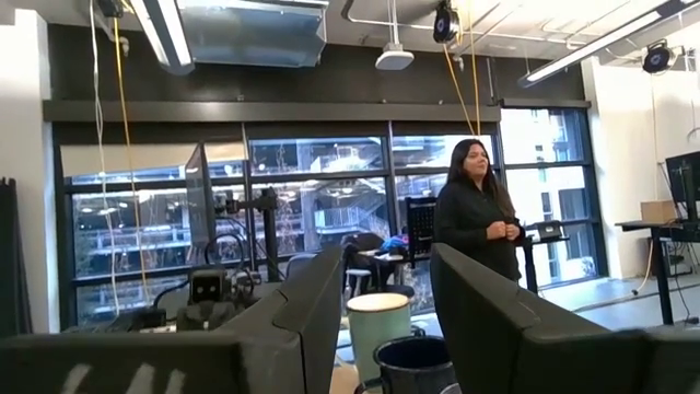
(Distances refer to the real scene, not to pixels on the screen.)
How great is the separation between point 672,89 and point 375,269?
176.35 inches

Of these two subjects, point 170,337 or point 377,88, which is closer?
point 170,337

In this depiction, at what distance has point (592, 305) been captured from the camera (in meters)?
3.589

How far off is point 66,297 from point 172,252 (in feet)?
2.793

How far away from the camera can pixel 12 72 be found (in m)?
2.619

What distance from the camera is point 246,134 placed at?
338.8cm

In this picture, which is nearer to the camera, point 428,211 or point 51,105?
point 428,211

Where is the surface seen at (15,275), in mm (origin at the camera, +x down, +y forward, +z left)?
(549, 2491, 2426)

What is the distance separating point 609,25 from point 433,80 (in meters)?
1.939

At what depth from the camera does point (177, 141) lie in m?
3.185

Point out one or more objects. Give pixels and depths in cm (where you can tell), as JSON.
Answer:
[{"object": "pale mug", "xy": [376, 321], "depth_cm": 48.9}, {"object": "black mug", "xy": [416, 361]}]

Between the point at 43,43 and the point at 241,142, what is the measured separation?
165.2 centimetres

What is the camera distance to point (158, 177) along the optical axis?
3.139 metres

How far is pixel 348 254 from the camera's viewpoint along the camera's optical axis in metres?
3.397

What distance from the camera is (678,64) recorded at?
4.304 metres

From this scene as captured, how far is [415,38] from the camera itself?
3668 mm

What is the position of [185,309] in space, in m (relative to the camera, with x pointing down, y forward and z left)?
(0.164, 0.518, 0.253)

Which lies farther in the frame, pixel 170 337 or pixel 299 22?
pixel 299 22
